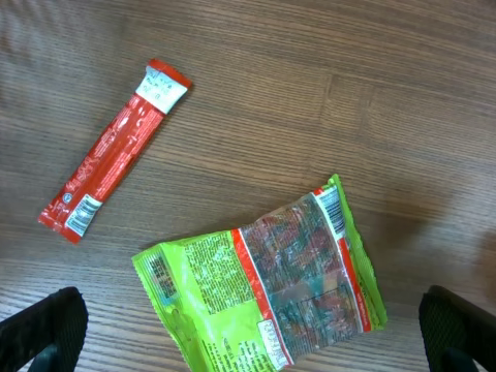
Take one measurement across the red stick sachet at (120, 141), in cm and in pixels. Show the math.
Physical span ≈ 15.1 cm
Endpoints: (56, 231), (173, 69)
Span in the image = sqrt((173 - 56)^2 + (231 - 69)^2) = 200 px
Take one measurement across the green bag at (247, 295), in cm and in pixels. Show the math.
Physical span ≈ 17.3 cm
Endpoints: (166, 327), (362, 250)
Span in the image = sqrt((362 - 166)^2 + (327 - 250)^2) = 211 px
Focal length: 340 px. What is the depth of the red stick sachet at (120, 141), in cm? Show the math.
Distance from the camera = focal length * physical span / span in the image = 340 * 15.1 / 200 = 25.7 cm
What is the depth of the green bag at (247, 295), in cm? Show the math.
Distance from the camera = focal length * physical span / span in the image = 340 * 17.3 / 211 = 27.9 cm
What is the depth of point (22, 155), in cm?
24.9
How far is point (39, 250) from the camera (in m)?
0.259
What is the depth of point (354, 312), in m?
0.273
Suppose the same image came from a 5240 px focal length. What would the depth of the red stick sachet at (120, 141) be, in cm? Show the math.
Distance from the camera = focal length * physical span / span in the image = 5240 * 15.1 / 200 = 395.6 cm
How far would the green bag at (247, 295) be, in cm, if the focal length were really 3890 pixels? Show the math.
Distance from the camera = focal length * physical span / span in the image = 3890 * 17.3 / 211 = 318.9 cm
